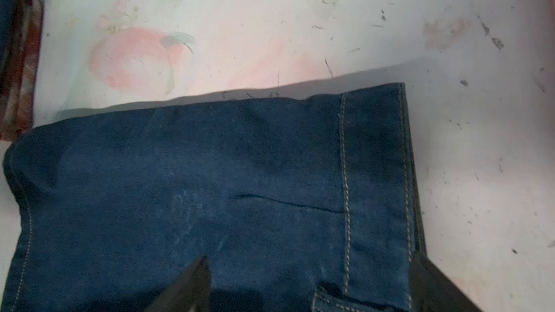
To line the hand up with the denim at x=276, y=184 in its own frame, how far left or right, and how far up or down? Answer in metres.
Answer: Shift 0.020m left and 0.034m down.
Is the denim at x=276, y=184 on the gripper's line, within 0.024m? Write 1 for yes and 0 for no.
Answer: 0
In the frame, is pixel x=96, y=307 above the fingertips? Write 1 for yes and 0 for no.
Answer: 0.
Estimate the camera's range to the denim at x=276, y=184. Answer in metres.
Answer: It's 0.187m away.
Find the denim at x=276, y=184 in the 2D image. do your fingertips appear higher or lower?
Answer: In the 2D image, the fingertips appear lower than the denim at x=276, y=184.
